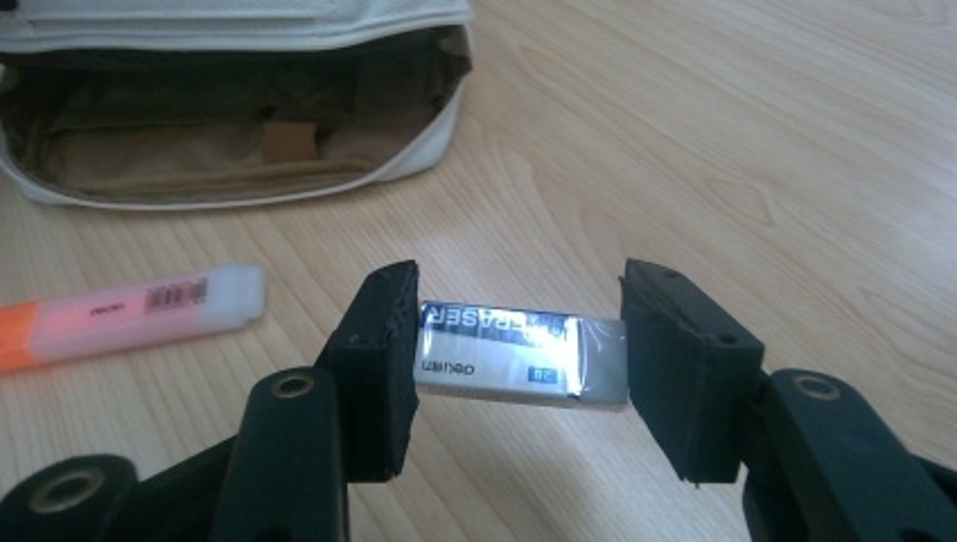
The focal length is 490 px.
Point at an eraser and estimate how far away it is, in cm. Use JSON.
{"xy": [520, 353], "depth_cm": 8.4}
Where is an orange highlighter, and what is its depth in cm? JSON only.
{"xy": [123, 312], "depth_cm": 17.8}
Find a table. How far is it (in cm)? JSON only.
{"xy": [721, 145], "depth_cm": 21.7}
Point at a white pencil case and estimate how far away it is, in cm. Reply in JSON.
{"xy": [224, 111], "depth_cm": 24.7}
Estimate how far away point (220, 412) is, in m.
0.172
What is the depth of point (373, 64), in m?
0.251
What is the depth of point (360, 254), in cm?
20.2
